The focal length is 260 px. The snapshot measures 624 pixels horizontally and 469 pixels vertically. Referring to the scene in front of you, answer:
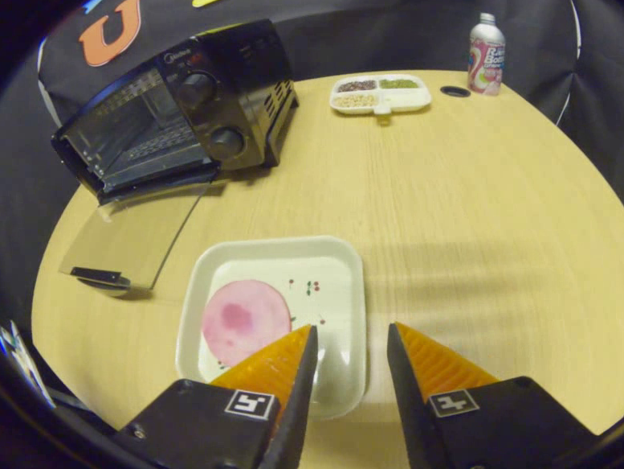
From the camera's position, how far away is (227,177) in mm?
303

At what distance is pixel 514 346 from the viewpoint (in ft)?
0.389

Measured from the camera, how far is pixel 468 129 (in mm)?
255

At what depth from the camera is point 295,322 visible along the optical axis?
0.174m

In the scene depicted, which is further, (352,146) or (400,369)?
(352,146)

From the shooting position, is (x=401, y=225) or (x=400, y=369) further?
(x=401, y=225)

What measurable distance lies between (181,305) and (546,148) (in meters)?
0.462

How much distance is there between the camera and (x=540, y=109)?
1.431 ft

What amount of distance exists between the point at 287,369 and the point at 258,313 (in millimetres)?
86

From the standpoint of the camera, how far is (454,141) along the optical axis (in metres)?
0.247

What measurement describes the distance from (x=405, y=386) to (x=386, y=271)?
0.105 m

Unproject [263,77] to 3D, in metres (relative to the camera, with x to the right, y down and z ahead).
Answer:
(-0.063, -0.200, 0.239)

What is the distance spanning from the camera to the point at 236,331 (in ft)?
0.575

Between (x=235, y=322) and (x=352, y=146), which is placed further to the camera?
(x=352, y=146)

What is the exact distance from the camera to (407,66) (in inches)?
17.85

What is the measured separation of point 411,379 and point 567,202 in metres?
0.256

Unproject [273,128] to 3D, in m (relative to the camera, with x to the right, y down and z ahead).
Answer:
(-0.048, -0.137, 0.273)
